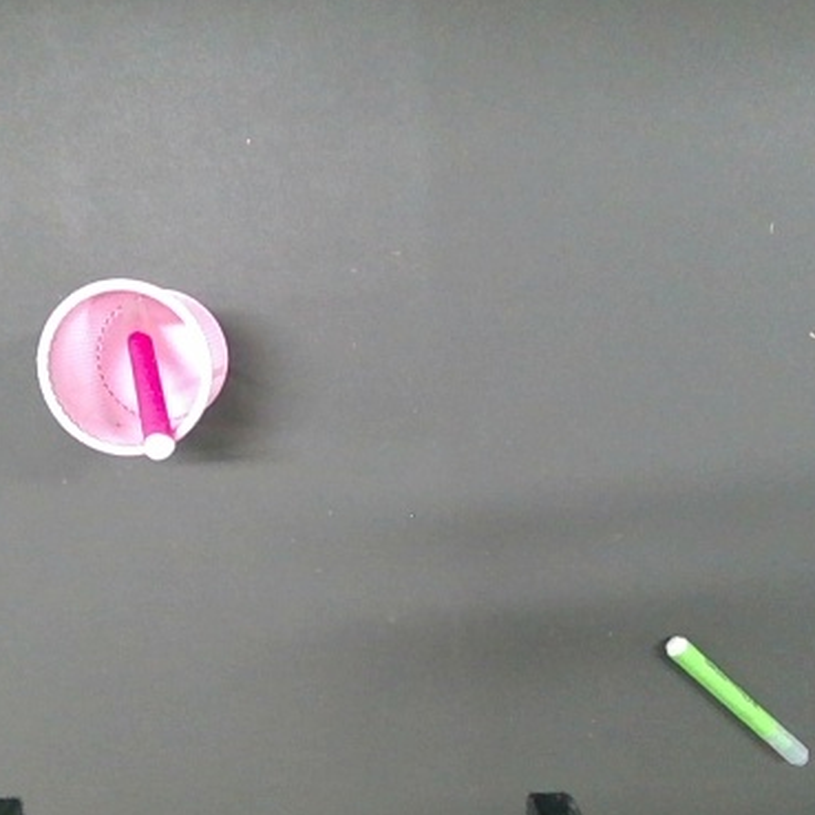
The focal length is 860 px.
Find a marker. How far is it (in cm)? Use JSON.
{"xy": [688, 657], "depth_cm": 57.4}
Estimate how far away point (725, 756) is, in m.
0.605
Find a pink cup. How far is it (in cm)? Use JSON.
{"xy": [98, 392], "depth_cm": 51.6}
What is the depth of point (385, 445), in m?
0.550
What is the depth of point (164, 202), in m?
0.513
